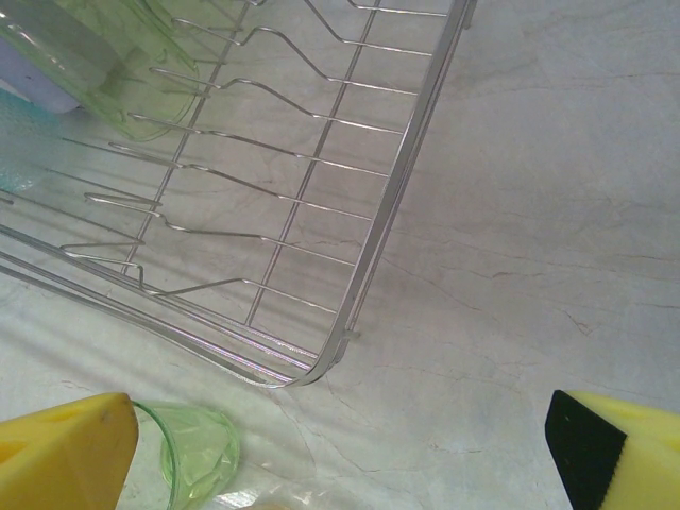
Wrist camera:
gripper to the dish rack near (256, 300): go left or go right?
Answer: left
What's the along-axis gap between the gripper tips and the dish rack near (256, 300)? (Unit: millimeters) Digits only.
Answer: 177
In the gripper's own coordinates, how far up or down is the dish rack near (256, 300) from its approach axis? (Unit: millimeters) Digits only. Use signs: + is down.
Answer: 82
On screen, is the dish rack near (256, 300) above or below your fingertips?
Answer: above
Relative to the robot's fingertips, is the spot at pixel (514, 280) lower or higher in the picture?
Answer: higher
